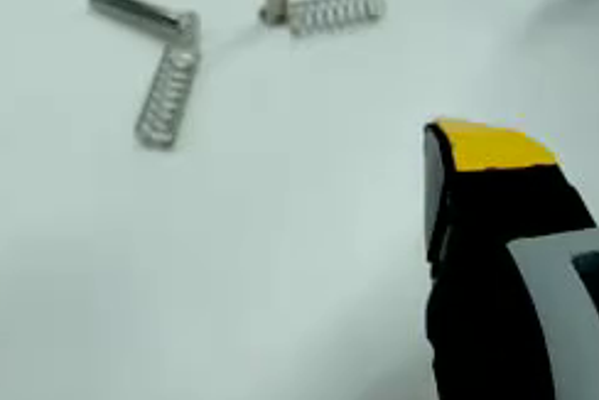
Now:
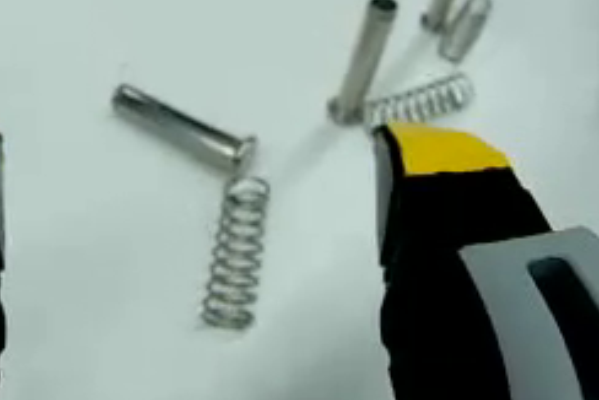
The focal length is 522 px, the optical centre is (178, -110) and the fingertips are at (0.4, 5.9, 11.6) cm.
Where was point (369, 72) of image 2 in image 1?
out of view
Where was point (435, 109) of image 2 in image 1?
[349, 15]
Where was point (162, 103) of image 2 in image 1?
out of view
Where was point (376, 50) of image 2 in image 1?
out of view
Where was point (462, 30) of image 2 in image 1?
out of view
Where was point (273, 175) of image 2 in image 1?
[209, 52]
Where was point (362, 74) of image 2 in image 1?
out of view
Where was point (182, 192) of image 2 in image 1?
[135, 58]
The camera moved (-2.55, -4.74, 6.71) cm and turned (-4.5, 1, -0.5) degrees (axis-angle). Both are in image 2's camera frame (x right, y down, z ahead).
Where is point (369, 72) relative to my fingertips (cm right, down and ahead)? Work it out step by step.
In image 1: out of view, so can't triangulate
Depth by eye ≈ 17.7 cm
Right of the camera ≈ 7.1 cm
Down from the camera ≈ 6.8 cm
From the fingertips = (right, down, depth) − fingertips = (7.1, 6.8, 17.7) − (0.4, 5.9, 11.6) = (6.7, 0.9, 6.1) cm
Would the fingertips close on that exact spot? no
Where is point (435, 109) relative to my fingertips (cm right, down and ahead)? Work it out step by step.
In image 1: (349, 15)
Lens distortion: too large to triangulate
Depth by eye ≈ 18.7 cm
Right of the camera ≈ 10.8 cm
Down from the camera ≈ 9.2 cm
From the fingertips = (right, down, depth) − fingertips = (10.8, 9.2, 18.7) − (0.4, 5.9, 11.6) = (10.4, 3.3, 7.1) cm
Would the fingertips close on that exact spot? no
